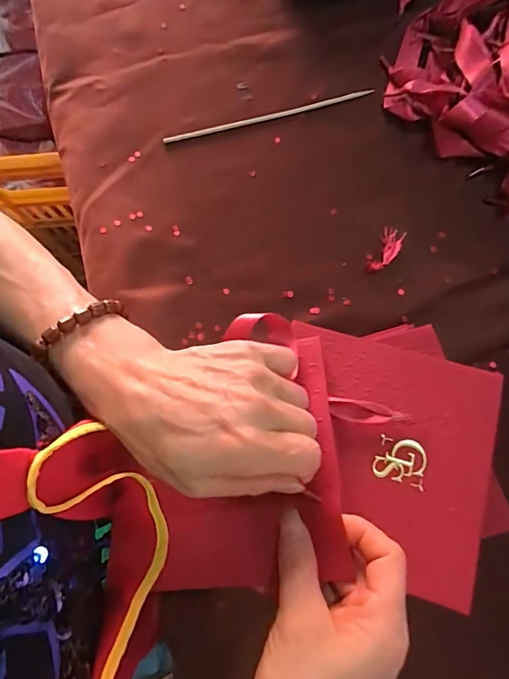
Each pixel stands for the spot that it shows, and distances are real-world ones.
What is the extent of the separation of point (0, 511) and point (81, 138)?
346 mm

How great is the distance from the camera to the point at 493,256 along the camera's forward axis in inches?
14.64

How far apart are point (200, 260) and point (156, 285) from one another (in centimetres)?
4.5

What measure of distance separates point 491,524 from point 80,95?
48.8cm

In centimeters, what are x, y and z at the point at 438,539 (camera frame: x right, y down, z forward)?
(10.7, 11.6, 24.7)

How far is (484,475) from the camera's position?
0.845 ft

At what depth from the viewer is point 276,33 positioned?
41.8 centimetres

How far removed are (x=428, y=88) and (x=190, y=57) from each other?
8.88 inches

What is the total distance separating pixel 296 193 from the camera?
0.388m

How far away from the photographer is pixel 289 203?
387 millimetres

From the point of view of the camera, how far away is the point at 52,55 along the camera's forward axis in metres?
0.409

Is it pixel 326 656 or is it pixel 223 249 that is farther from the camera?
pixel 223 249

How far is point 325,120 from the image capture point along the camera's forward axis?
1.315 ft

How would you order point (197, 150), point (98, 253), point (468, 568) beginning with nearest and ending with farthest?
point (468, 568) → point (98, 253) → point (197, 150)

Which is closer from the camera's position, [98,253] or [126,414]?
[126,414]

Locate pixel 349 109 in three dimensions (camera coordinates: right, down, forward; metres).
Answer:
(0.089, -0.216, 0.403)

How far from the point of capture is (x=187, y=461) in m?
0.198

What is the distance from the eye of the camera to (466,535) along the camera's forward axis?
9.71 inches

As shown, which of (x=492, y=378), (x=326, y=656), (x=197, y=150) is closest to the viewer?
(x=326, y=656)

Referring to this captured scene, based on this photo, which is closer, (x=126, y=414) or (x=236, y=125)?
(x=126, y=414)

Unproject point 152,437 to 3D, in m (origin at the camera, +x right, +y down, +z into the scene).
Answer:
(-0.049, 0.047, 0.205)

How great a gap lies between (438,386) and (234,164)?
0.866 ft

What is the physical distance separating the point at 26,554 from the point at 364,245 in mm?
326
